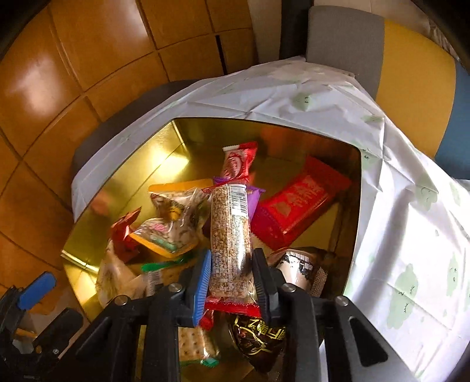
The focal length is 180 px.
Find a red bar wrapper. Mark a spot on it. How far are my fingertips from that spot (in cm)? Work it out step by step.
Where the fingertips would meet: pixel (232, 254), depth ≈ 12.9 cm
Red bar wrapper: pixel (300, 203), depth ≈ 17.0 cm
Ahead = object depth − fingertip depth = 17.0 − 12.9 = 4.1 cm
Right of the fingertips ≈ 6.7 cm
Down from the fingertips ≈ -3.9 cm
Straight-line distance = √(ahead² + right² + down²) = √(4.1² + 6.7² + (-3.9)²) = 8.8 cm
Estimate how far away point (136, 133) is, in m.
0.373
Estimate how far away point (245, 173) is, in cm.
19.8
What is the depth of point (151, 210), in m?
0.223
